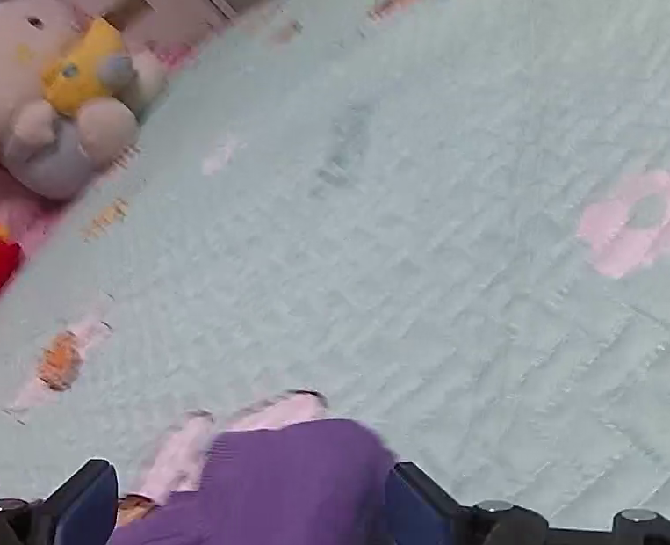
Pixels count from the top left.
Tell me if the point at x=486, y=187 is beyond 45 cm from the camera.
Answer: no
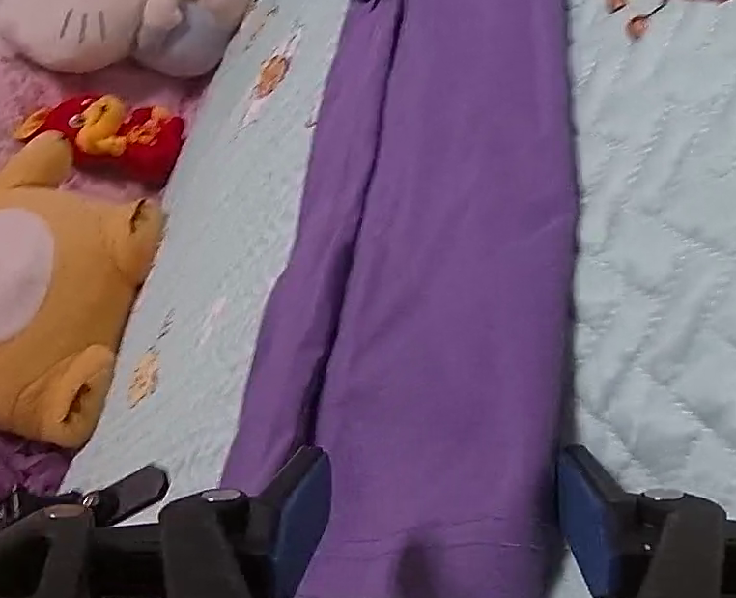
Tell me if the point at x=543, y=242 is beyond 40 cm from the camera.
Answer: no
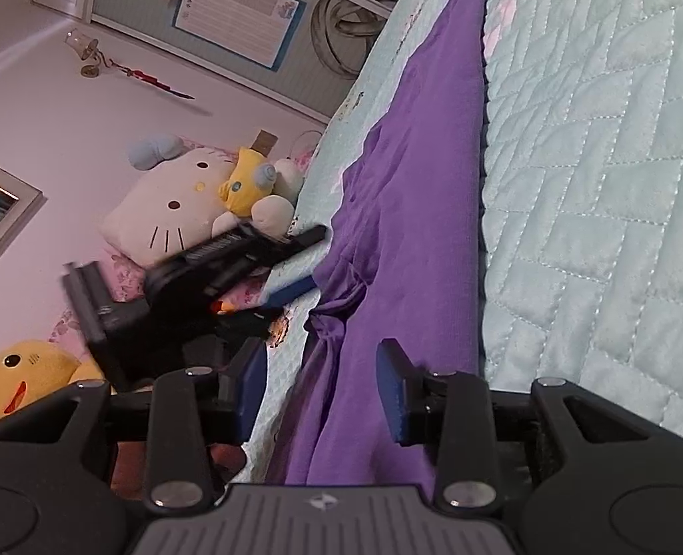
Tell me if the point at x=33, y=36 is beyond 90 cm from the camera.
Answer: yes
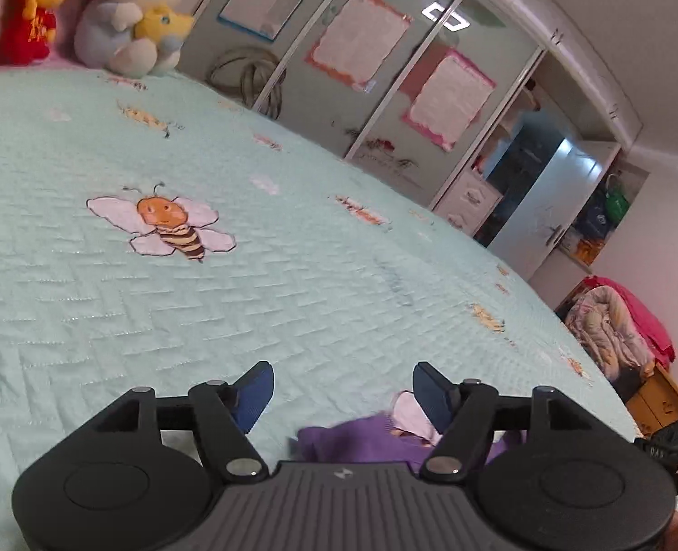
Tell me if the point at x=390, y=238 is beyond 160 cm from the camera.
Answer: no
